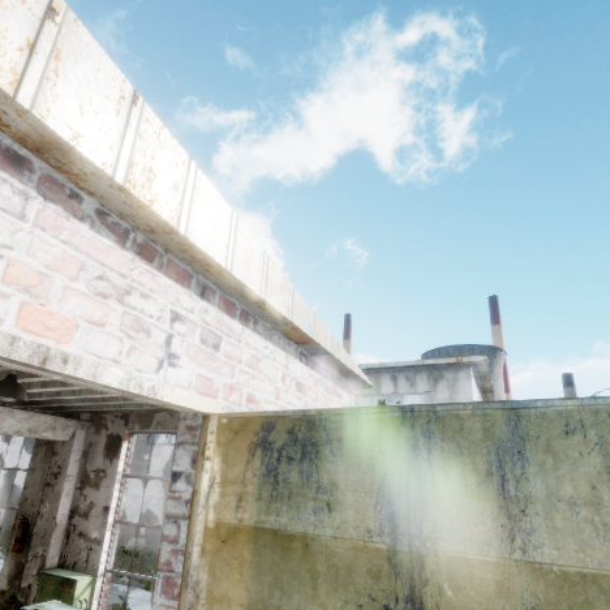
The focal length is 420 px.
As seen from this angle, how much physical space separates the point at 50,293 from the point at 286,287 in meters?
2.27

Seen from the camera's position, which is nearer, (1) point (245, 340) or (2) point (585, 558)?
(2) point (585, 558)

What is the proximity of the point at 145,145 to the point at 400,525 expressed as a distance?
2627 mm

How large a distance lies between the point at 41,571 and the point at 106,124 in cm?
798

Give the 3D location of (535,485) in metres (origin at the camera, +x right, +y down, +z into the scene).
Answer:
(1.10, 0.87, 1.96)

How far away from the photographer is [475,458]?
2124 mm

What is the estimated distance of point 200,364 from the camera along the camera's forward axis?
3118 mm

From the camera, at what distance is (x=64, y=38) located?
7.04ft

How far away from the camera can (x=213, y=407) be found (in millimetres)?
3165

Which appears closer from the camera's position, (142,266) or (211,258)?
(142,266)

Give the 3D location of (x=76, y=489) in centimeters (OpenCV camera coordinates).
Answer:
(-437, 354, 764)

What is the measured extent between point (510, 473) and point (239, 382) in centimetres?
222

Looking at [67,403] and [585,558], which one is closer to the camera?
[585,558]

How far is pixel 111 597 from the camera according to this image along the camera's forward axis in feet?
38.7

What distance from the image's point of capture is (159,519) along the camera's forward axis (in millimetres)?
17952

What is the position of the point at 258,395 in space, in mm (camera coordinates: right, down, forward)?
(-436, 857, 3827)

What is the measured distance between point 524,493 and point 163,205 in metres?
2.55

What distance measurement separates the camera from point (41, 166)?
218cm

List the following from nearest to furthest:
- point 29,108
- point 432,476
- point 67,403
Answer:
point 29,108 → point 432,476 → point 67,403

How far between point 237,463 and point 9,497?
89.3 ft

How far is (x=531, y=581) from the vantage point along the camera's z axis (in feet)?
5.97

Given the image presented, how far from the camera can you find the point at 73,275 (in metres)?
2.25

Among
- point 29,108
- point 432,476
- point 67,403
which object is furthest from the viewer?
point 67,403
